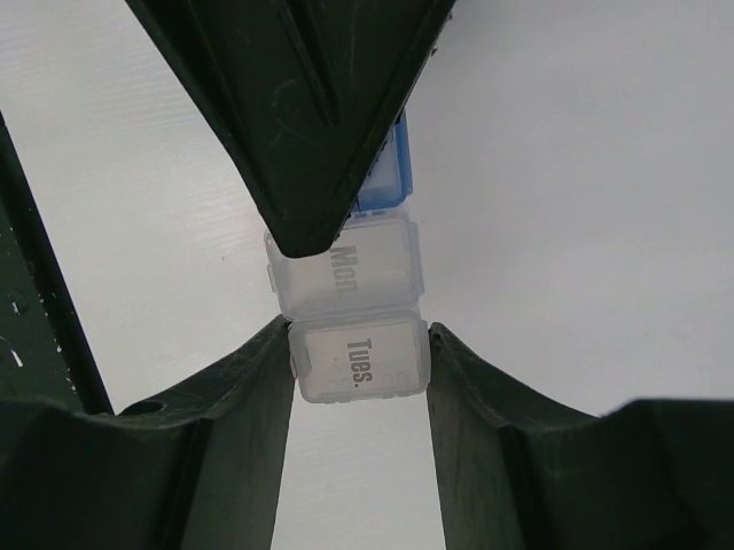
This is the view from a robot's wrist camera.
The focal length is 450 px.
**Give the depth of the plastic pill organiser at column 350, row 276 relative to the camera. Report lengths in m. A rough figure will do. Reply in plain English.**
The z-distance from the camera to the plastic pill organiser at column 350, row 276 is 0.13m.

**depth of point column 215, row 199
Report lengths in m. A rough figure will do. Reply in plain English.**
The depth at point column 215, row 199 is 0.31m.

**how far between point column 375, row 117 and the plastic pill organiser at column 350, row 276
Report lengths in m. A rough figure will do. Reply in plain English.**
The straight-line distance between point column 375, row 117 and the plastic pill organiser at column 350, row 276 is 0.05m.

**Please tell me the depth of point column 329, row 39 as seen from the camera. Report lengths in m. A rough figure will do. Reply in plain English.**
Seen from the camera, point column 329, row 39 lies at a depth of 0.08m.

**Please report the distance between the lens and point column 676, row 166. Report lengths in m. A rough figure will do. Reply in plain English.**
Point column 676, row 166 is at a depth of 0.34m.

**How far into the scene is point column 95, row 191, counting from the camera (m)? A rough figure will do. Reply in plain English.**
Measured from the camera, point column 95, row 191 is 0.30m away.

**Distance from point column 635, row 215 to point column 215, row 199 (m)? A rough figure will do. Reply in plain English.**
As the crow flies, point column 215, row 199 to point column 635, row 215 is 0.31m.

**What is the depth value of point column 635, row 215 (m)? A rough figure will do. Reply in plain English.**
The distance between the camera and point column 635, row 215 comes out to 0.34m.

